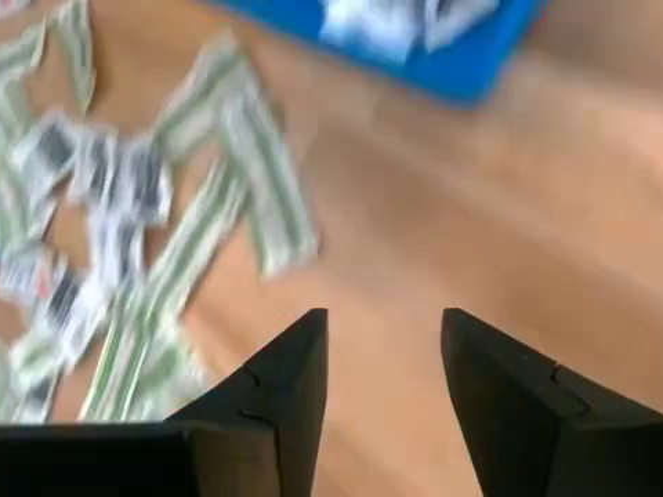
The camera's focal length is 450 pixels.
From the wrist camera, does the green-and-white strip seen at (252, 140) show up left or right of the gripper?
Left

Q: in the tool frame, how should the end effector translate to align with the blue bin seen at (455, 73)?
Right: 3.2 cm, up: 5.8 cm

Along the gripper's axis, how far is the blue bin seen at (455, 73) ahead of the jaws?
9.6 cm

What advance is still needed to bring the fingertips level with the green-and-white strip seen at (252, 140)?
13.2 cm

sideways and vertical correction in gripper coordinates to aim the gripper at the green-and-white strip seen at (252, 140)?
Left: 5.9 cm, up: 2.8 cm

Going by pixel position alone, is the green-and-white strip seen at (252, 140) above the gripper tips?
Yes

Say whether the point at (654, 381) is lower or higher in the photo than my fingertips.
Lower

